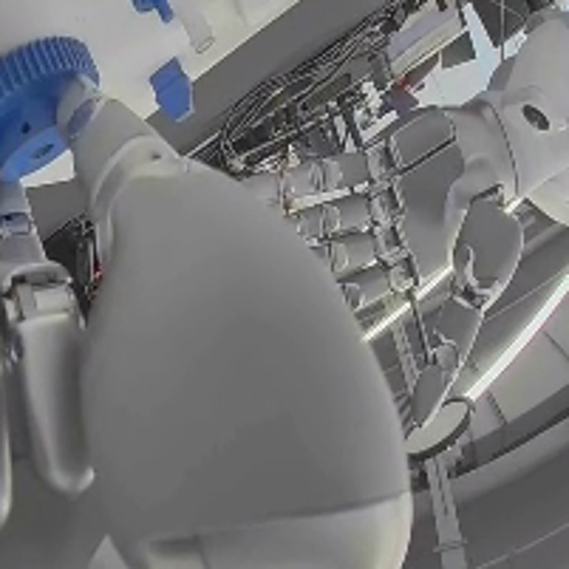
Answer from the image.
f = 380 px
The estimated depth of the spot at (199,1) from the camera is 5.3 inches.
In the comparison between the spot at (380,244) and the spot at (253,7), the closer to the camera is the spot at (253,7).
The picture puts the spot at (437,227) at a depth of 10.8 inches.
